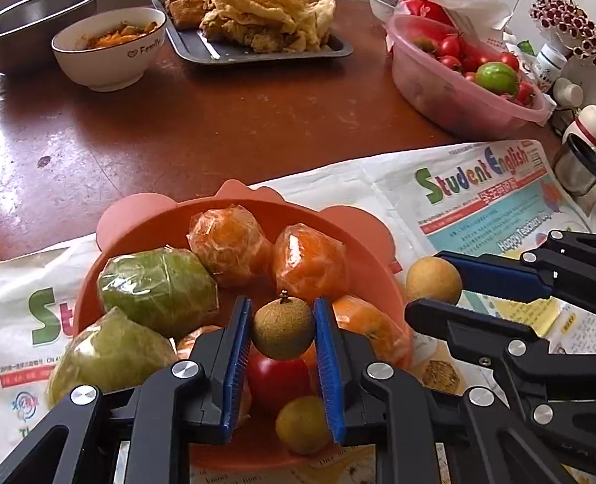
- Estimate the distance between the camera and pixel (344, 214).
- Measured from the camera, pixel (344, 214) is 0.189 m away.
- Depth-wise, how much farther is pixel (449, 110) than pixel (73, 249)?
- Behind pixel (73, 249), at a greater camera distance, sits pixel (449, 110), by 0.125 m.
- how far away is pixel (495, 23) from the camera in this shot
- Looking through the camera, pixel (495, 23) is about 0.324 m away.
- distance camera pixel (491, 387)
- The distance between the camera and pixel (491, 387) comes out to 0.168 m.
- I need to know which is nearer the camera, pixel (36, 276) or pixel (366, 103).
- Of pixel (36, 276) and pixel (366, 103), the shallower in depth is pixel (36, 276).
